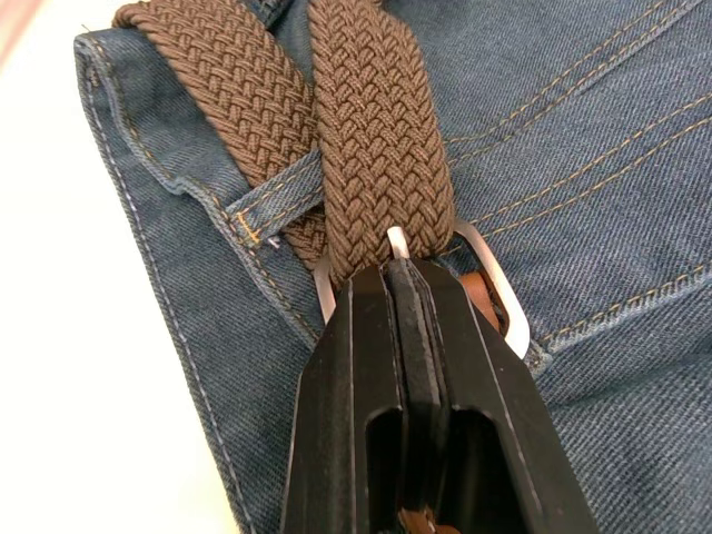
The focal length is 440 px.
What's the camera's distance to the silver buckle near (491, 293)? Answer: 95mm
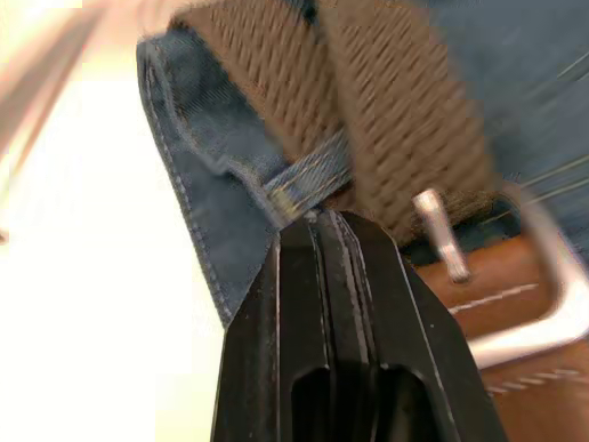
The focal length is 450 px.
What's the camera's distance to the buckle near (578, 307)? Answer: 82mm
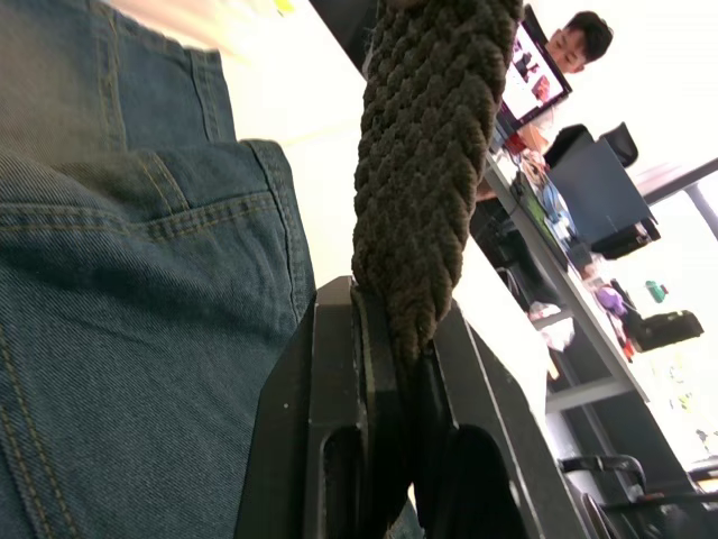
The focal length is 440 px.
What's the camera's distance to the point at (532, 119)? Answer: 1375mm
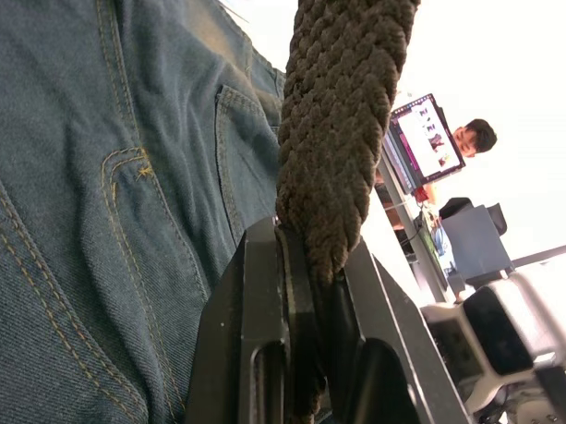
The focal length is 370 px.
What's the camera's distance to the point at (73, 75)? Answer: 198mm
